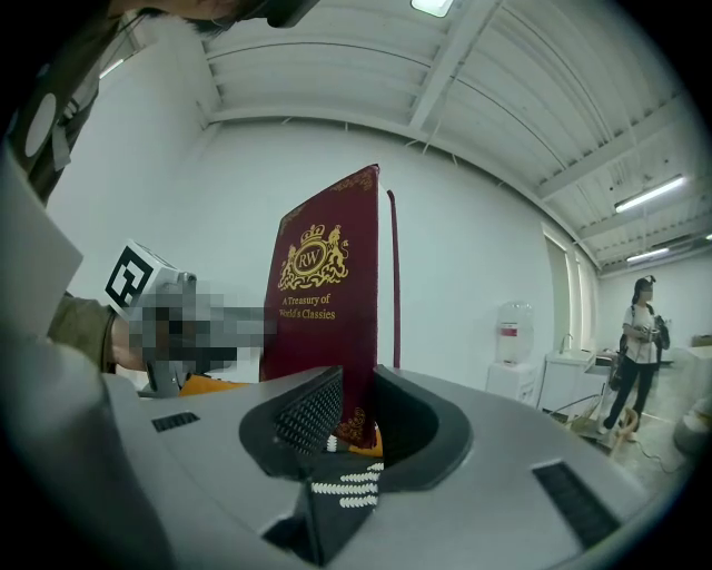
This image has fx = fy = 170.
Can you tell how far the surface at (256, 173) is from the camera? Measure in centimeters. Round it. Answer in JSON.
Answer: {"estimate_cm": 98}
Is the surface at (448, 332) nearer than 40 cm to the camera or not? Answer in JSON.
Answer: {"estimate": false}
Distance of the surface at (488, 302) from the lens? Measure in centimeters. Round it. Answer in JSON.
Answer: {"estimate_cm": 113}
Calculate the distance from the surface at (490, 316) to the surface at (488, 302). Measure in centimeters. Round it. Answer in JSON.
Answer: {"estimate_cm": 11}
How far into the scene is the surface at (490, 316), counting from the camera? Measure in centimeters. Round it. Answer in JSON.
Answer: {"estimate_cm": 111}
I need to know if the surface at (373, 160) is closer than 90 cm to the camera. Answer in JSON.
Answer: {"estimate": false}
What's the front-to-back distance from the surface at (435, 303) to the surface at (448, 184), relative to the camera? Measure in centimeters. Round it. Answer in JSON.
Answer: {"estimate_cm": 19}
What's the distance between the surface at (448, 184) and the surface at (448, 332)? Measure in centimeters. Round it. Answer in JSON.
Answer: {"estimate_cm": 123}
